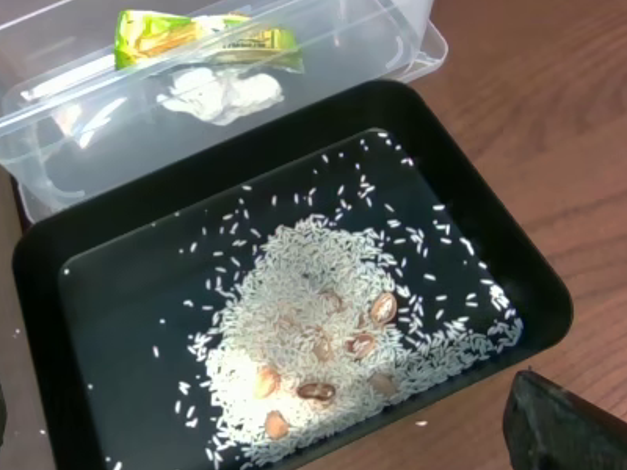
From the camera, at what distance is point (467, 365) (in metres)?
0.290

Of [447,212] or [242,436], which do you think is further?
[447,212]

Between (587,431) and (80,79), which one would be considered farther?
(80,79)

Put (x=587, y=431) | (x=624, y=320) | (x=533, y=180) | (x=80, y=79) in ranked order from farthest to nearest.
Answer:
(x=80, y=79) > (x=533, y=180) > (x=624, y=320) > (x=587, y=431)

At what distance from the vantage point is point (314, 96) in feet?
1.155

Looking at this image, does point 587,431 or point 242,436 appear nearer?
point 587,431

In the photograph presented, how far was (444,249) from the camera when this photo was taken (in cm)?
31.9

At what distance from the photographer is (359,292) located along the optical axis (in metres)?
0.307

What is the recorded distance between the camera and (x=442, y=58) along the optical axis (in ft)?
1.233

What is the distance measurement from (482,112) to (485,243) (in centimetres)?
10.2

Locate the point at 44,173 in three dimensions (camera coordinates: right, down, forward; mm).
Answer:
(-167, -39, 297)

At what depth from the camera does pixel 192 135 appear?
1.123ft

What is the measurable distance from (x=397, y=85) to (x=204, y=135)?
0.131 m

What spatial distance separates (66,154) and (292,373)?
189 millimetres

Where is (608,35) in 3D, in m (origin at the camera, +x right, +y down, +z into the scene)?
(0.208, -0.143, 0.388)

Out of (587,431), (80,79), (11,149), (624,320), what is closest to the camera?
(587,431)

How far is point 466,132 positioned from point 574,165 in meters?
0.068

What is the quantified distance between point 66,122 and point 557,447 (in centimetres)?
27.8

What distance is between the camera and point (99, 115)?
0.285 m

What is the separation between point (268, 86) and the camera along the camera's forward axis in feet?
1.121

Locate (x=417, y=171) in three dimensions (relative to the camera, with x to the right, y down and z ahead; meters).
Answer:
(0.066, -0.041, 0.341)

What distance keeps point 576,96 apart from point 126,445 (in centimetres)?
36.2

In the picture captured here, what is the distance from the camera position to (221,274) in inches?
12.32
